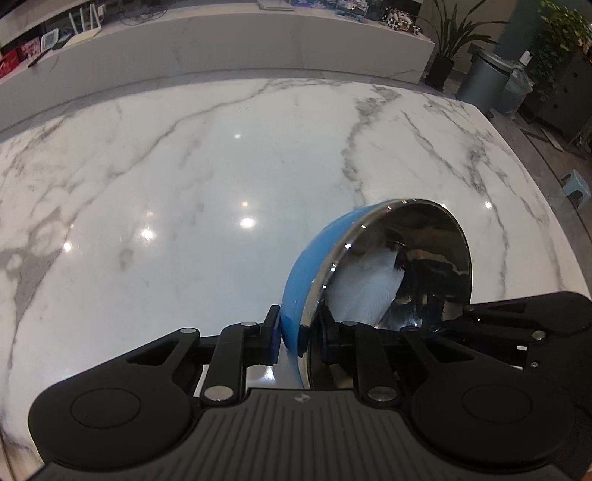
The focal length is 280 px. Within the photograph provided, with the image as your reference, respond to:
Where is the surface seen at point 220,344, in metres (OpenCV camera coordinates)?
(-0.024, 0.033, 0.082)

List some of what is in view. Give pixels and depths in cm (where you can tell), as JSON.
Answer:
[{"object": "marble counter", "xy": [221, 46], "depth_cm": 100.1}, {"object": "white marble table", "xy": [184, 184], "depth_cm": 24.9}, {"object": "bowl", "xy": [310, 266], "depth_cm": 11.1}, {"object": "small blue stool", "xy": [577, 186]}, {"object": "grey bin", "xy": [482, 80], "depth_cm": 114.9}, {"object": "potted plant", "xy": [448, 39], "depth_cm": 110.6}]

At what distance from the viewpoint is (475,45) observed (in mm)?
1246

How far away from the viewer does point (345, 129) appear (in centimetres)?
32.6

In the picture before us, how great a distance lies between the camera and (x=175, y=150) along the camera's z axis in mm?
271

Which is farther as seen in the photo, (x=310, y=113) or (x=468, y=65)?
(x=468, y=65)

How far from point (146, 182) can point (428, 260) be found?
0.26 meters

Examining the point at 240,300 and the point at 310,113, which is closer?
the point at 240,300

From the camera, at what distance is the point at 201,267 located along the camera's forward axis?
0.691 feet

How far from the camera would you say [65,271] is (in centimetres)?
18.6

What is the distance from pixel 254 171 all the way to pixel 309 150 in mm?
68

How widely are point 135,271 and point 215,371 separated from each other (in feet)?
0.56

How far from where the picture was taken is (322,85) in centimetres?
38.1

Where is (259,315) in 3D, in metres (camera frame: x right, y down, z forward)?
(-0.027, 0.055, 0.199)

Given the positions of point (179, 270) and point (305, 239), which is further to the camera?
point (305, 239)

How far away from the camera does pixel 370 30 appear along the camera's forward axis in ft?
3.36

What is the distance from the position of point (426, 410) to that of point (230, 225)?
0.21 meters

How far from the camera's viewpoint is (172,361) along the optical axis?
0.231 ft
